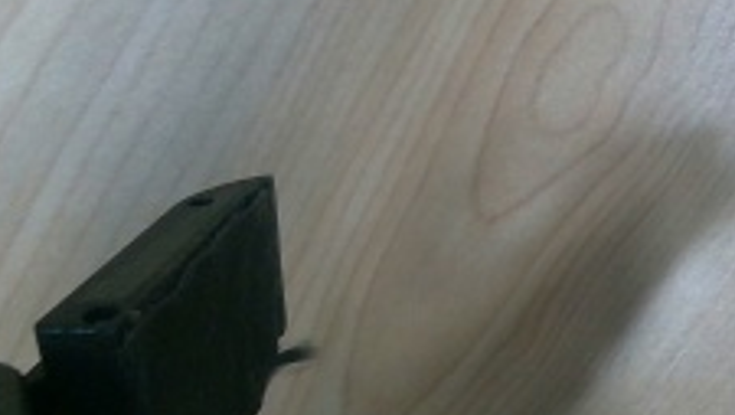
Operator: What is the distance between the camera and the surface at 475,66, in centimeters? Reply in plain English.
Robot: It's 12.7 cm away.
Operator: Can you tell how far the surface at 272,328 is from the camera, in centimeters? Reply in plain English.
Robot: 9.9 cm, roughly.
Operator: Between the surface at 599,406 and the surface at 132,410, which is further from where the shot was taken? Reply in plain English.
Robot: The surface at 599,406, I'd say.
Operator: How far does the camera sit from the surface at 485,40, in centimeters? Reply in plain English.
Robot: The depth is 12.6 cm.
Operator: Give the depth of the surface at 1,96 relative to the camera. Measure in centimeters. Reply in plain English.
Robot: Maybe 14.3 cm.
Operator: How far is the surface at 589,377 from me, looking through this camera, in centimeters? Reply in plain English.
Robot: I'd say 13.3 cm.
